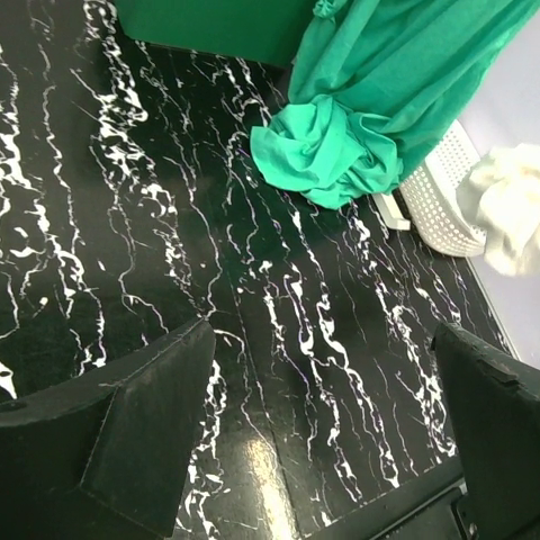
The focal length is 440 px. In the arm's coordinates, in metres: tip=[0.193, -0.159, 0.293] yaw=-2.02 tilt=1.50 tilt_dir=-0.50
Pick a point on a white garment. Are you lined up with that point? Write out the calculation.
White garment: at (509, 197)
Spot straight below the gripper: (114, 470)
Error right in the picture: about 0.311 m
Error up in the picture: about 0.306 m
Picture right, in the arm's axes = (cos(yaw), sin(yaw)) = (cos(-2.02), sin(-2.02)) = (-0.434, -0.901)
Picture up, in the arm's axes = (-sin(yaw), cos(yaw)) = (0.901, -0.434)
Move = error right * picture right + error up * picture up = 0.311 * (-0.434, -0.901) + 0.306 * (0.901, -0.434) = (0.141, -0.413) m
Goal = tip + move = (0.193, -0.159) + (0.141, -0.413) = (0.334, -0.572) m
Length of the move = sqrt(0.141^2 + (-0.413)^2) = 0.436 m
Lined up (within 0.02 m)? 0.436 >= 0.02, so no
